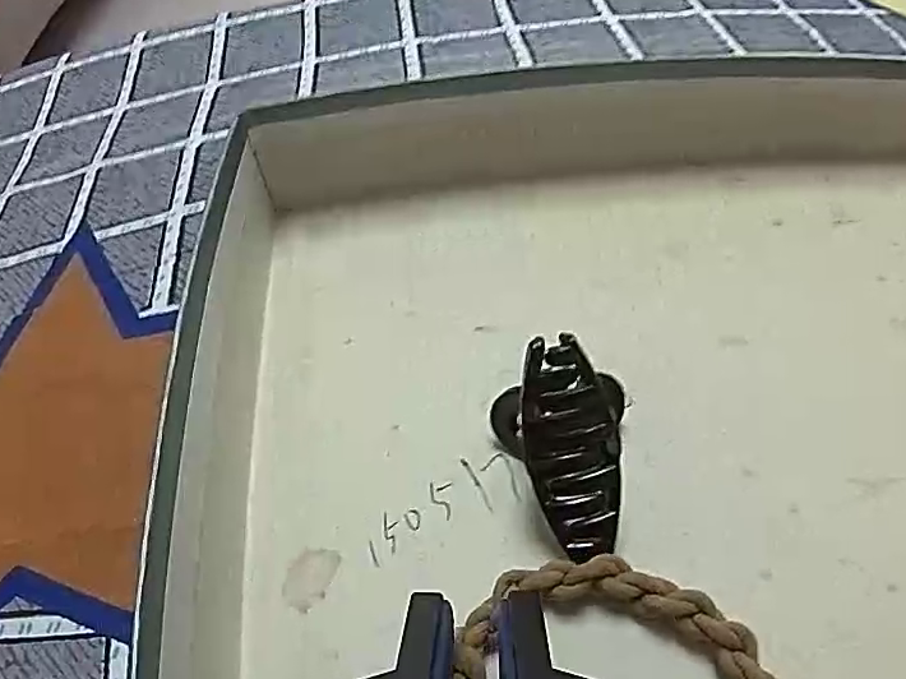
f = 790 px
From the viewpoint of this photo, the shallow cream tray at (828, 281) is 7.2 inches away.
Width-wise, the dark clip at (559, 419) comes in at 0.8 inches.
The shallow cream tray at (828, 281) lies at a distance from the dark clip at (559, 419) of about 3.7 inches.
